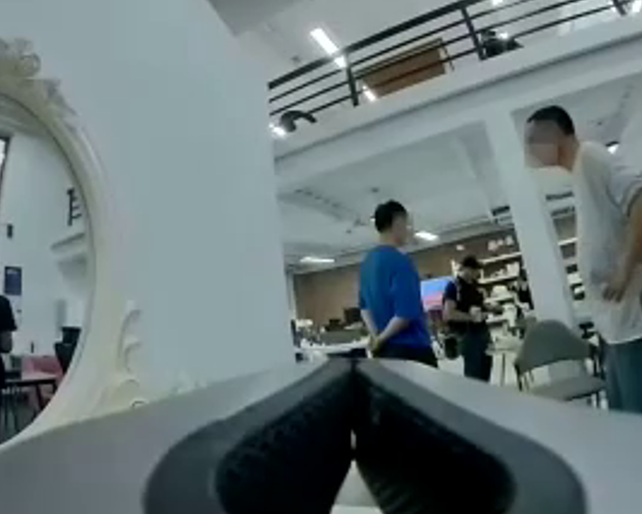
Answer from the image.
Estimate the distance between the camera and the spot at (229, 260). (in centimeters) Number only.
Answer:
98.6
Which of the spot at (109, 80) and the spot at (414, 82) is at the greater distance from the camera?
Answer:
spot at (414, 82)
How far does the spot at (522, 162) lie from the point of view of this shot in centimeters? Number only.
Answer:
241.2
Depth of the spot at (470, 299) from the viewer in centimeters? Number only.
Answer:
380.9
